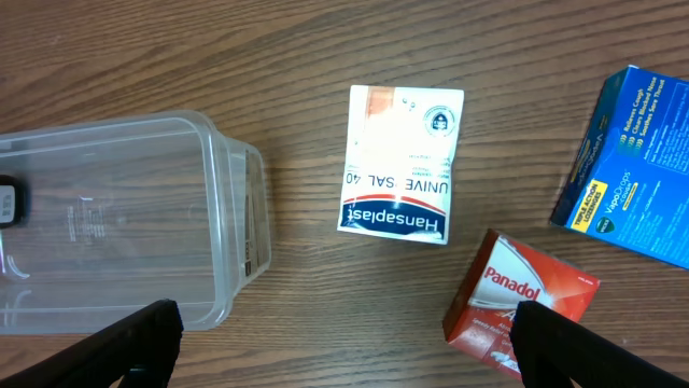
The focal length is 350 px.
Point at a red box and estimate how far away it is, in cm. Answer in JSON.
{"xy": [515, 275], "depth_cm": 23.9}
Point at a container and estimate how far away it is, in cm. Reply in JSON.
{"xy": [142, 232], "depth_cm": 32.8}
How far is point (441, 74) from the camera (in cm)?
27.3
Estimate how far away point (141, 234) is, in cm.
32.8
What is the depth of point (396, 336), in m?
0.285
